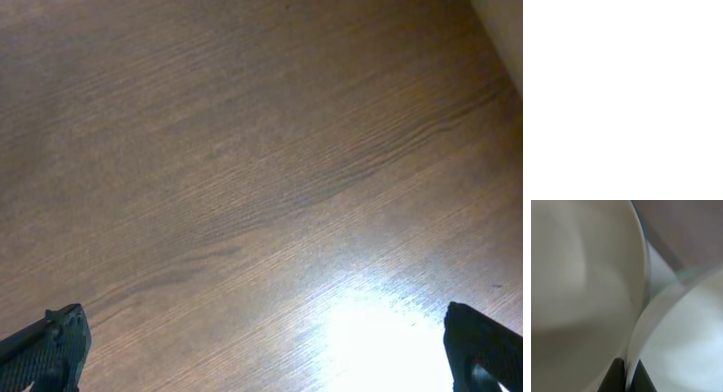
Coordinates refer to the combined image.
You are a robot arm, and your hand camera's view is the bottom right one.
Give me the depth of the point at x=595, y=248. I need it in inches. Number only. 7
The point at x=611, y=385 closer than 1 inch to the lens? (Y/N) N
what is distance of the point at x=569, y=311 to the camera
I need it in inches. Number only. 7
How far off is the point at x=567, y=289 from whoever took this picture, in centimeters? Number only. 19
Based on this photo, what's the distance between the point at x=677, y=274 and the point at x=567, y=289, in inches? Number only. 4
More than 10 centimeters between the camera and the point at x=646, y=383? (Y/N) N
